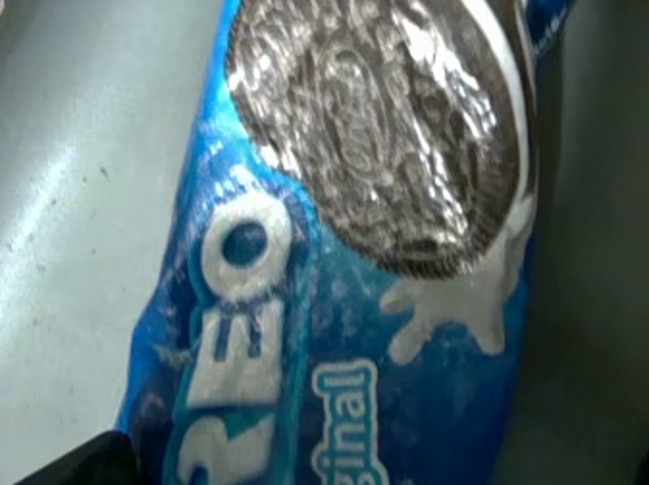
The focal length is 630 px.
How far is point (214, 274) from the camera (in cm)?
8.7
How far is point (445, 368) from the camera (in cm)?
8.3
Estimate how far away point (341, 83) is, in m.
0.080
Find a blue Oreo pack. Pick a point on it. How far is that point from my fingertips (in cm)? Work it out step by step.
Where the fingertips would meet: pixel (381, 469), depth ≈ 9.5 cm
Blue Oreo pack: pixel (324, 368), depth ≈ 8.3 cm
Forward = object depth - fingertip depth = 8.3 - 9.5 = -1.2 cm
Right of the fingertips ≈ -0.7 cm
Down from the fingertips ≈ -1.8 cm
Distance = sqrt(forward^2 + right^2 + down^2) = sqrt((-1.2)^2 + (-0.7)^2 + (-1.8)^2) = 2.3 cm
